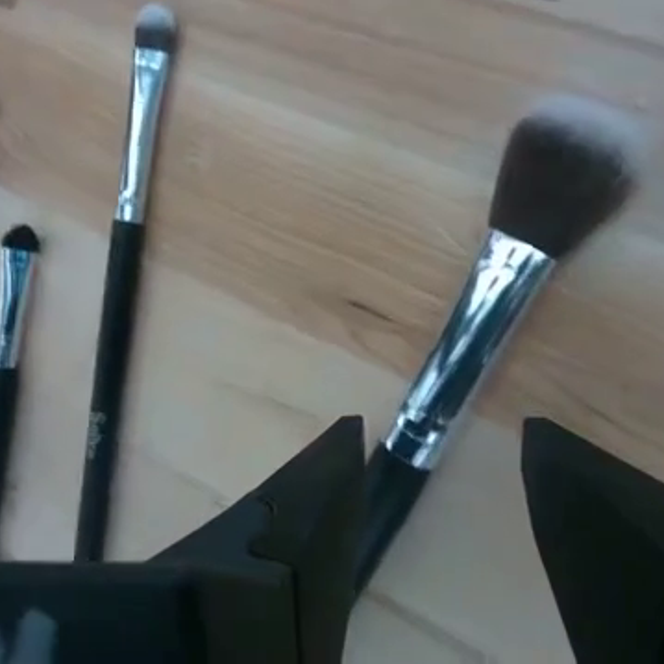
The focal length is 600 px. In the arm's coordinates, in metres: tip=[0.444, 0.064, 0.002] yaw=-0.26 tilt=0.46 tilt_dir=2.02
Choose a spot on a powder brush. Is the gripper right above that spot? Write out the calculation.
Powder brush: at (481, 332)
Going straight down, the gripper lands at: (452, 428)
Error right in the picture: about 0.005 m
Error up in the picture: about 0.019 m
Picture right, in the arm's axes = (cos(yaw), sin(yaw)) = (cos(-0.26), sin(-0.26)) = (0.966, -0.257)
Picture up, in the arm's axes = (-sin(yaw), cos(yaw)) = (0.257, 0.966)
Move = error right * picture right + error up * picture up = 0.005 * (0.966, -0.257) + 0.019 * (0.257, 0.966) = (0.010, 0.017) m
New position = tip + move = (0.444, 0.064) + (0.010, 0.017) = (0.454, 0.081) m
Length of the move = sqrt(0.010^2 + 0.017^2) = 0.01972 m
Lined up (within 0.02 m)? 0.01972 < 0.02, so yes
